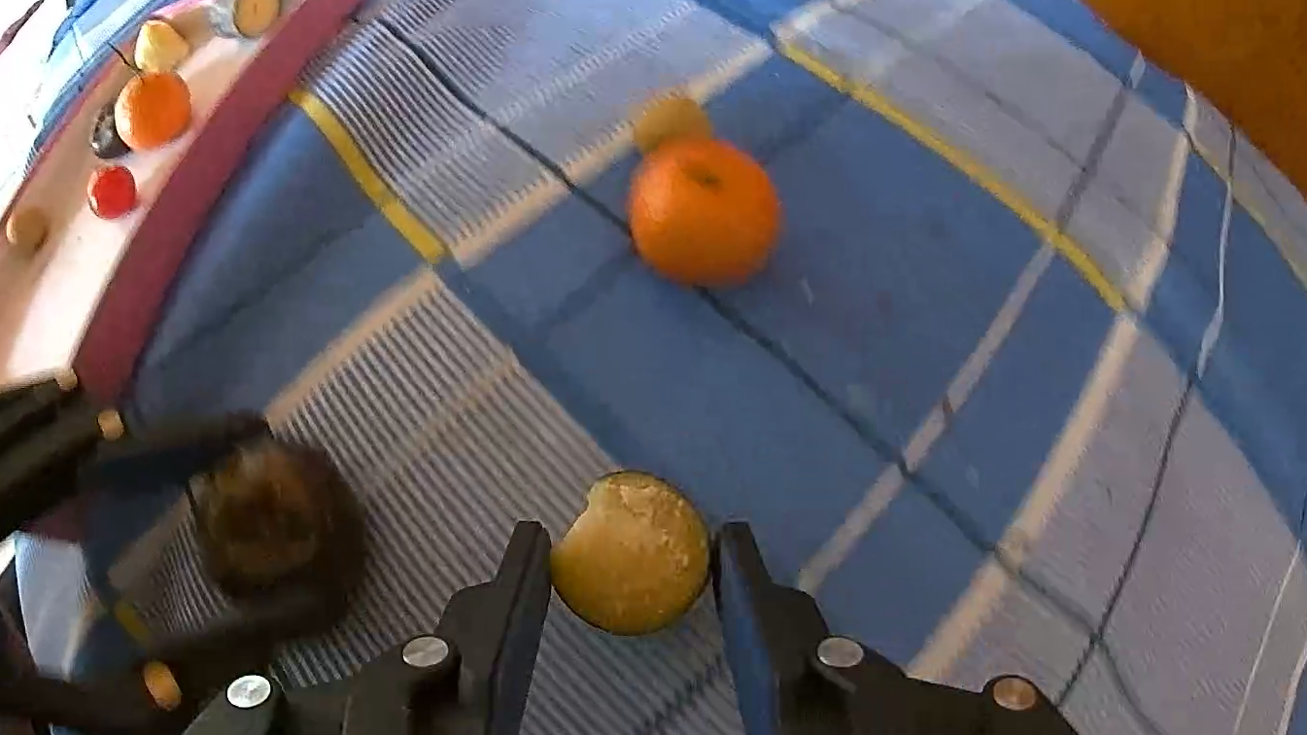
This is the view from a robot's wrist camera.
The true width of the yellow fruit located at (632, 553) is 1.1 inches.
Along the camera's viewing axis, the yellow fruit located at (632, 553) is 4.3 inches out.
